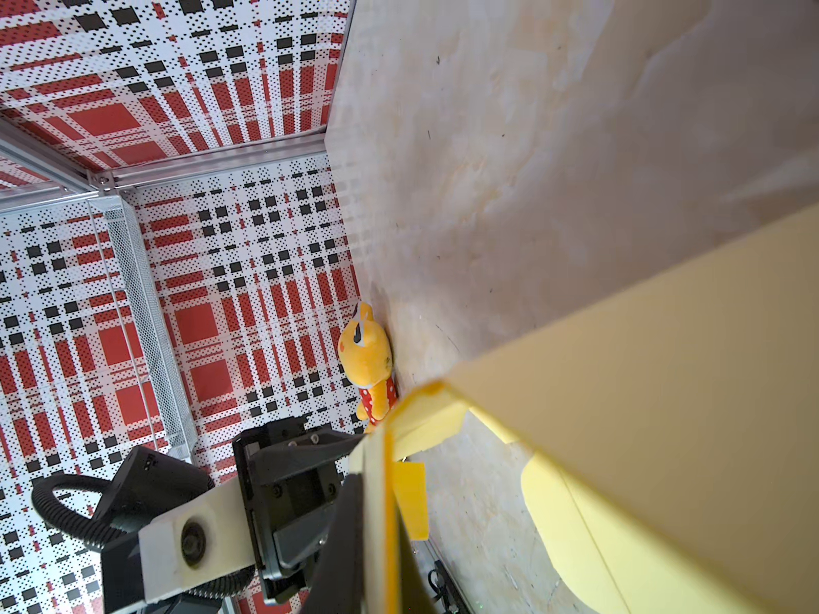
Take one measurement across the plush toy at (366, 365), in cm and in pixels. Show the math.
Actual size: about 7.4 cm
Endpoints: (345, 372), (391, 358)
Apparent size = sqrt((391 - 345)^2 + (372 - 358)^2) = 48 px
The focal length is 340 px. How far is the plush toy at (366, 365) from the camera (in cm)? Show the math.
Distance from the camera = focal length * actual size / apparent size = 340 * 7.4 / 48 = 52.4 cm
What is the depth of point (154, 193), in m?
0.689
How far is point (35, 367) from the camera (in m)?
0.653
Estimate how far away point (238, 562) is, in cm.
20.1
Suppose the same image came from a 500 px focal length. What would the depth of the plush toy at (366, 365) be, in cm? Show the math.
Distance from the camera = focal length * actual size / apparent size = 500 * 7.4 / 48 = 77.1 cm
